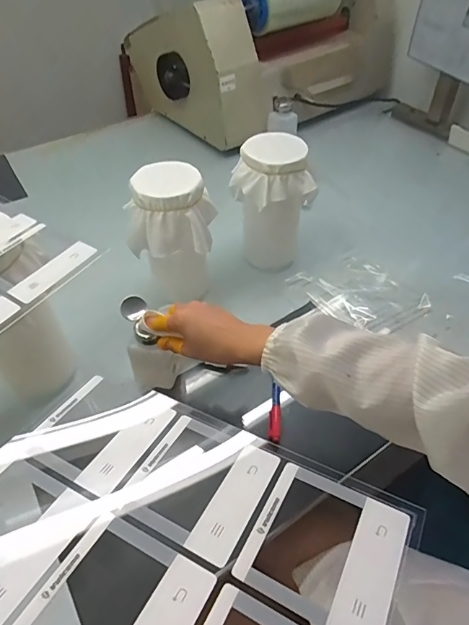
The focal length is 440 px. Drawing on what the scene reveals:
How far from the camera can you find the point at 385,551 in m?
0.276

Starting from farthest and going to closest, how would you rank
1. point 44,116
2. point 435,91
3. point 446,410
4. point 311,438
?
point 44,116
point 435,91
point 311,438
point 446,410

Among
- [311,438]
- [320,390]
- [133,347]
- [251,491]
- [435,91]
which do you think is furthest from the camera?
[435,91]

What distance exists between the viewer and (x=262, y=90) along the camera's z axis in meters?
0.970

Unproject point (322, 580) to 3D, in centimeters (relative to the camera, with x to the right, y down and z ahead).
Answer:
(10.2, 30.8, 50.7)

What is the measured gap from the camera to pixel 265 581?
259 mm

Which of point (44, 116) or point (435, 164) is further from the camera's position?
point (44, 116)

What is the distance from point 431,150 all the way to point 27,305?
924mm

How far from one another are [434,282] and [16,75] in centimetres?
180.3

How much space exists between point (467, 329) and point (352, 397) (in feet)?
1.250

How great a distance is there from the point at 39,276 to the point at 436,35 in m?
0.904

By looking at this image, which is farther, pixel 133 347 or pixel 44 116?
pixel 44 116

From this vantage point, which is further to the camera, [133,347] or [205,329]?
[133,347]

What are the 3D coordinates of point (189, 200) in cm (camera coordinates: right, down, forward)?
(-6.0, -14.8, 58.3)

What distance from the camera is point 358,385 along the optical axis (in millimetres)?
399

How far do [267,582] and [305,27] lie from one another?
1200mm

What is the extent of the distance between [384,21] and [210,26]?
0.460 metres

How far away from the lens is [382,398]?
1.274 ft

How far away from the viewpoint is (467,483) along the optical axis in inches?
14.62

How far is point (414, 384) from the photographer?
1.228ft

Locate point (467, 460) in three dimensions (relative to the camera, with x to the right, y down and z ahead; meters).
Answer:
(0.193, 0.123, 0.364)

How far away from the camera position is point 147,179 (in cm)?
59.0

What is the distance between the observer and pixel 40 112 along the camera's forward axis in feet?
6.272
